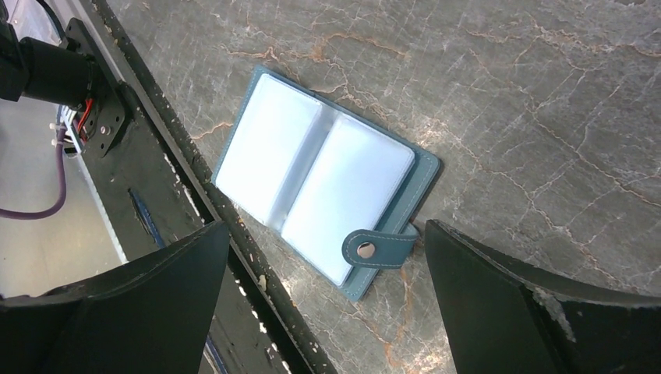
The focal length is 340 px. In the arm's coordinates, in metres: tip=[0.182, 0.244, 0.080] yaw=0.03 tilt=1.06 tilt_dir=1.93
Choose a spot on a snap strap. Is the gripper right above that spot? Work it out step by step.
Snap strap: at (386, 249)
Spot straight below the gripper: (375, 224)
Gap right in the picture ≈ 0.013 m
Gap up in the picture ≈ -0.013 m
Picture right, in the arm's axes = (cos(yaw), sin(yaw)) = (cos(0.03), sin(0.03)) = (1.000, 0.030)
Picture up, in the arm's axes = (-sin(yaw), cos(yaw)) = (-0.030, 1.000)
Move = gap right × picture right + gap up × picture up = 0.013 × (1.000, 0.030) + (-0.013) × (-0.030, 1.000) = (0.013, -0.013) m
New position = tip + move = (0.182, 0.244) + (0.013, -0.013) = (0.195, 0.231) m
Distance to move = √(0.013² + (-0.013)²) = 0.018 m
Lined up (within 0.02 m)? 0.018 < 0.02, so yes
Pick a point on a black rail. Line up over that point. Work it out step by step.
Black rail: at (195, 202)
Spot straight below the gripper: (375, 224)
Gap right in the picture ≈ -0.182 m
Gap up in the picture ≈ 0.016 m
Picture right, in the arm's axes = (cos(yaw), sin(yaw)) = (cos(0.03), sin(0.03)) = (1.000, 0.030)
Picture up, in the arm's axes = (-sin(yaw), cos(yaw)) = (-0.030, 1.000)
Move = gap right × picture right + gap up × picture up = -0.182 × (1.000, 0.030) + 0.016 × (-0.030, 1.000) = (-0.182, 0.011) m
New position = tip + move = (0.182, 0.244) + (-0.182, 0.011) = (0.000, 0.255) m
Distance to move = √((-0.182)² + 0.011²) = 0.182 m
Lined up before the move (within 0.02 m)? 0.182 ≥ 0.02, so no
